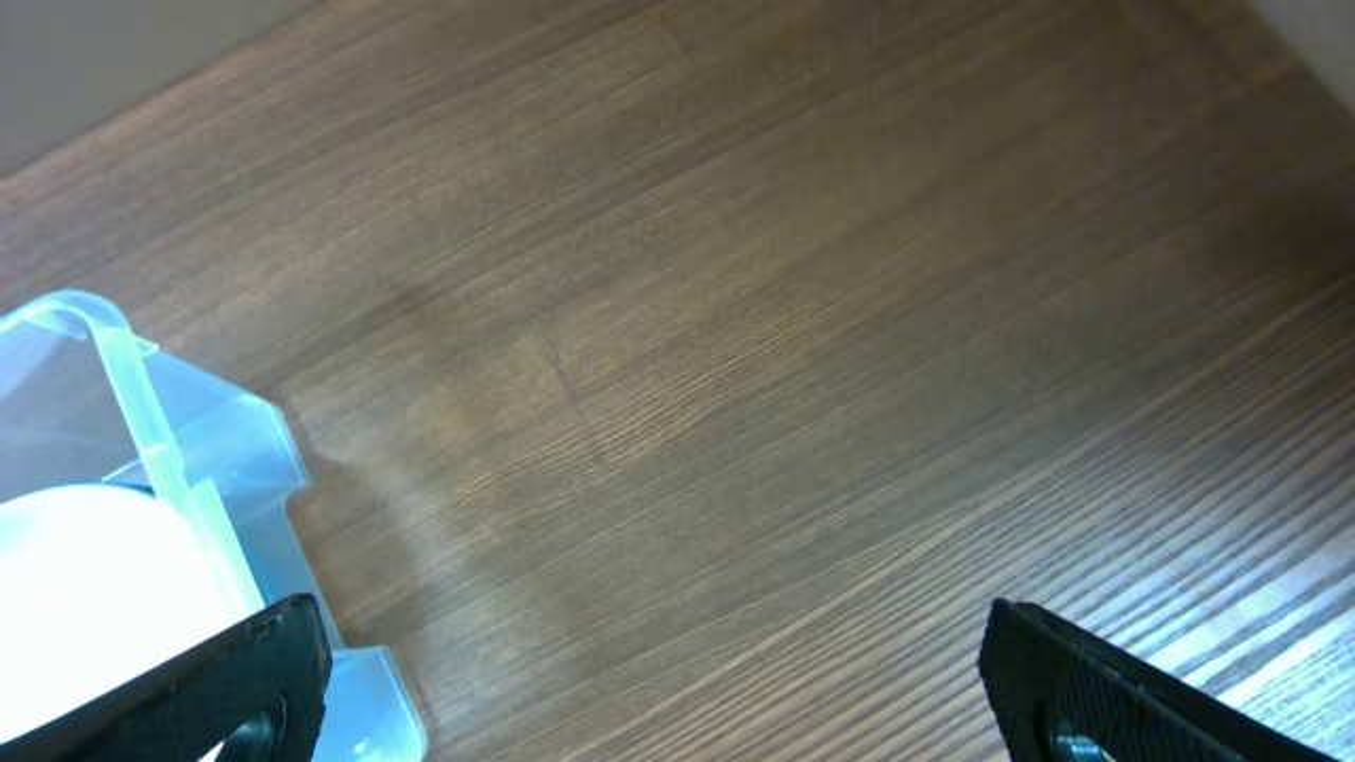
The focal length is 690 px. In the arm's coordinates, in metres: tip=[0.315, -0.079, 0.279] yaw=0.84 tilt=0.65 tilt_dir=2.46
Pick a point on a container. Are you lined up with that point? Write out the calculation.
Container: at (134, 432)
Where the gripper would land, going straight down: (692, 558)
Offset right in the image: about -0.225 m
Offset up in the image: about 0.051 m
Image right, in the arm's axes = (cos(yaw), sin(yaw)) = (cos(0.84), sin(0.84)) = (0.667, 0.745)
Image up, in the arm's axes = (-sin(yaw), cos(yaw)) = (-0.745, 0.667)
Move = offset right * image right + offset up * image up = -0.225 * (0.667, 0.745) + 0.051 * (-0.745, 0.667) = (-0.188, -0.134) m
Goal = tip + move = (0.315, -0.079) + (-0.188, -0.134) = (0.127, -0.213) m
Length of the move = sqrt((-0.188)^2 + (-0.134)^2) = 0.231 m
Lined up (within 0.02 m)? 0.231 >= 0.02, so no
